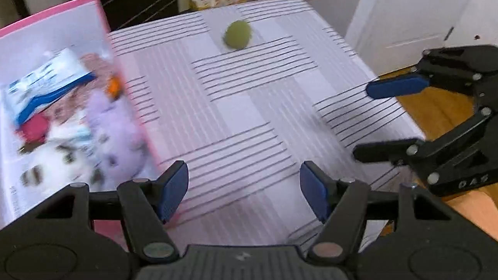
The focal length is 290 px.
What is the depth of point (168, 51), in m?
0.434
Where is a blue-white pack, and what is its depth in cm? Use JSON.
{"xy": [44, 85], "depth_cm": 28.6}
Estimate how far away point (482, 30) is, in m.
1.187
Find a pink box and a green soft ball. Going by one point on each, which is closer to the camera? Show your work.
Pink box: at (29, 23), depth ≈ 30.0 cm
Green soft ball: at (237, 35), depth ≈ 43.3 cm
Compare the depths: 30.0 < 43.3
Closer to the camera: pink box
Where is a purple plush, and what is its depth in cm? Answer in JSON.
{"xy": [114, 128], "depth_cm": 24.6}
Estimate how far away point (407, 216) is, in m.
0.068
